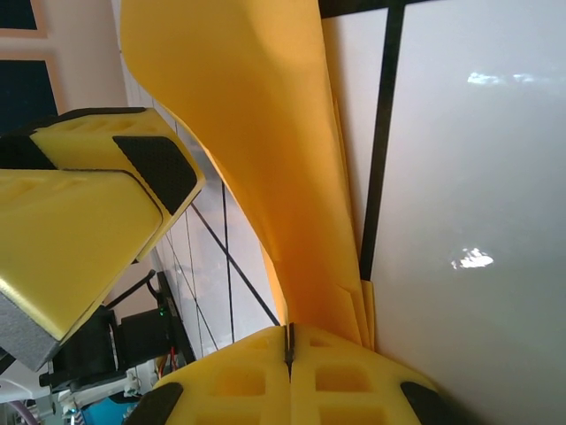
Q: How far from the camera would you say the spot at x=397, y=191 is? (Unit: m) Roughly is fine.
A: Roughly 0.06 m from the viewpoint.
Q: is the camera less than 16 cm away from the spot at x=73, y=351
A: nope
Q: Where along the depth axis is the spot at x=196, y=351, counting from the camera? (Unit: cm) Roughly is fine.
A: Roughly 36 cm.
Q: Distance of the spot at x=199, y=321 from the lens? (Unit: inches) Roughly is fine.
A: The spot at x=199, y=321 sits about 12 in away.
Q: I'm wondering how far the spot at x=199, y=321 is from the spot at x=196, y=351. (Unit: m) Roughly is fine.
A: Best guess: 0.08 m.
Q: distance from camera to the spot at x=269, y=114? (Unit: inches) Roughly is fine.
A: Maybe 3 in.
